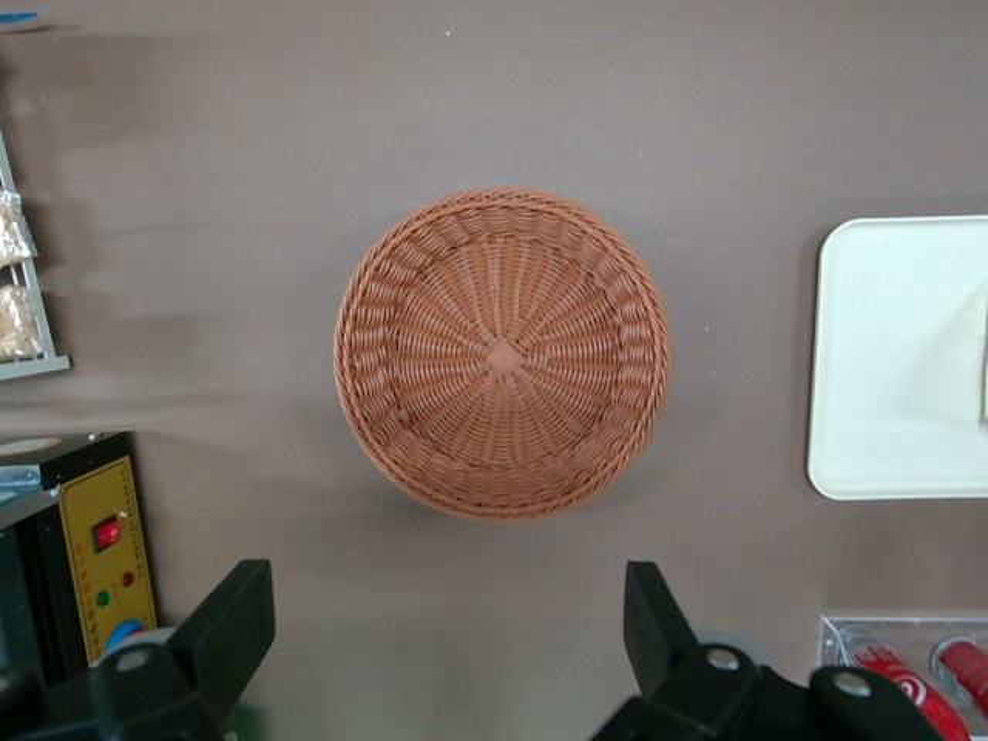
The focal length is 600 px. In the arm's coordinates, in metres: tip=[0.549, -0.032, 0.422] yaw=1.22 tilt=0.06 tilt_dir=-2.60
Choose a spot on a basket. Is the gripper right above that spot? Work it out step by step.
Basket: at (504, 351)
Where the gripper would land: (502, 377)
Gap right in the image ≈ 0.001 m
Gap up in the image ≈ 0.025 m
Image right, in the arm's axes = (cos(yaw), sin(yaw)) = (cos(1.22), sin(1.22)) = (0.344, 0.939)
Image up, in the arm's axes = (-sin(yaw), cos(yaw)) = (-0.939, 0.344)
Move = gap right × image right + gap up × image up = 0.001 × (0.344, 0.939) + 0.025 × (-0.939, 0.344) = (-0.023, 0.010) m
New position = tip + move = (0.549, -0.032) + (-0.023, 0.010) = (0.526, -0.022) m
Length of the move = √((-0.023)² + 0.010²) = 0.025 m
Lined up (within 0.02 m)? 0.025 ≥ 0.02, so no
